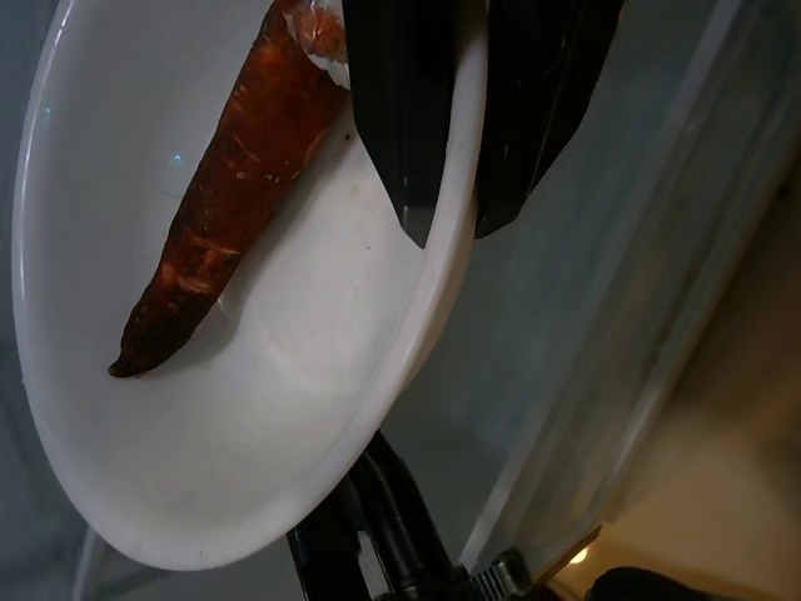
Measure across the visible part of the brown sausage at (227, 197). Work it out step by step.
Real size ~ 2.1 cm
Opposite edges: (192, 181), (271, 217)
Apparent size = sqrt((271 - 192)**2 + (217 - 181)**2) = 87 px
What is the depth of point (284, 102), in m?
0.108
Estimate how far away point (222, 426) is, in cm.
13.5
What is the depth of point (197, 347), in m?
0.151
